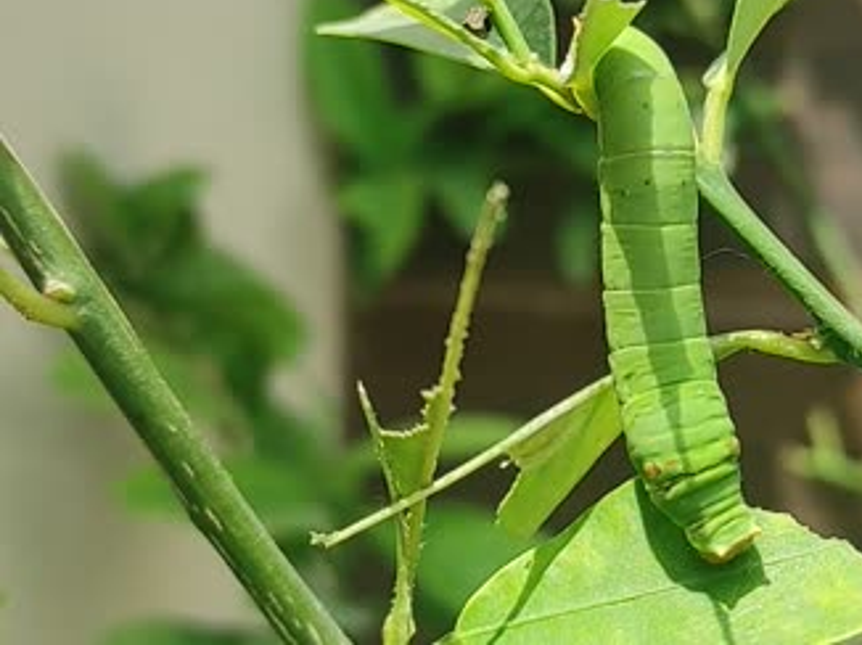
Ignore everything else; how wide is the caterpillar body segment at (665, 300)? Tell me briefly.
0.7 cm
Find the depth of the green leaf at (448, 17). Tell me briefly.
Depth: 23.7 cm.
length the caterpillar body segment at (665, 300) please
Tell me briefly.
around 4.1 cm
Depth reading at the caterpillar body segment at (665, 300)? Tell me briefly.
Roughly 22.3 cm.
